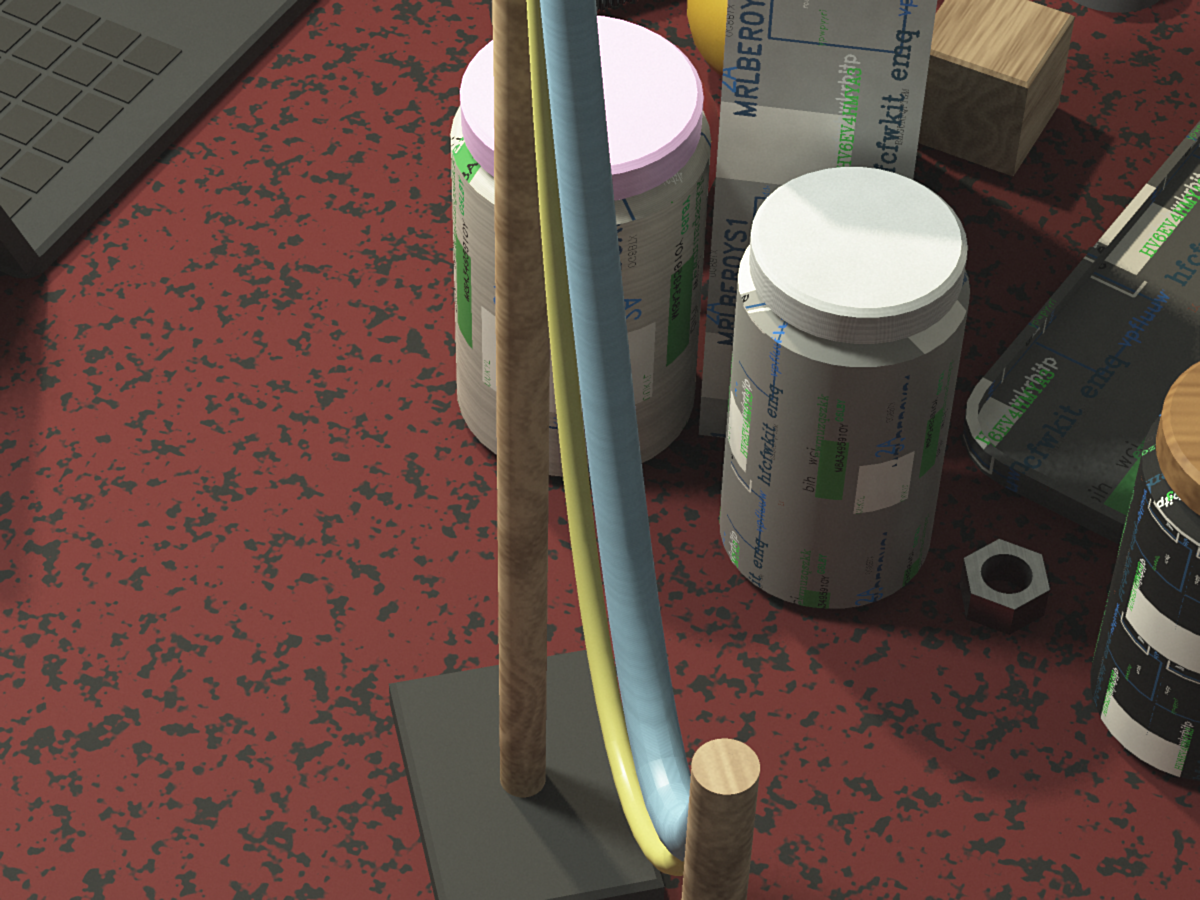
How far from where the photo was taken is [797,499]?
908 millimetres

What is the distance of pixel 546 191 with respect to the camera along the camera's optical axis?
2.168 feet

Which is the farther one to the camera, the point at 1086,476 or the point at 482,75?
the point at 1086,476

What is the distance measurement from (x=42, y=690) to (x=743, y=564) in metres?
0.228

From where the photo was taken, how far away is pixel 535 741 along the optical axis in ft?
2.826

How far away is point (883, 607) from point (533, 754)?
0.482ft

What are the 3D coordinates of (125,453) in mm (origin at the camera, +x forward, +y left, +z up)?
(991, 161, -1)

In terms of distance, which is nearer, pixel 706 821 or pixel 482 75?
pixel 706 821

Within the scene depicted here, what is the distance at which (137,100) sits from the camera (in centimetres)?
109.3

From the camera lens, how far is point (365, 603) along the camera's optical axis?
3.113 ft

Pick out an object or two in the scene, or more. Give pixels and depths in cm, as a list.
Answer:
- jar (842,385): 86.6 cm
- block (993,79): 106.3 cm

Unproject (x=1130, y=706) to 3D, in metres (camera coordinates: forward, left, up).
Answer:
(0.896, -0.163, -0.079)

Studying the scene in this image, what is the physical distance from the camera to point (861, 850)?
88.8cm

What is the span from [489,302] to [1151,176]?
0.970ft

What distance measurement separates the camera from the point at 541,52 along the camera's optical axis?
0.642 meters

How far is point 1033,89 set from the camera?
106.6cm

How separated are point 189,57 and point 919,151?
0.280m
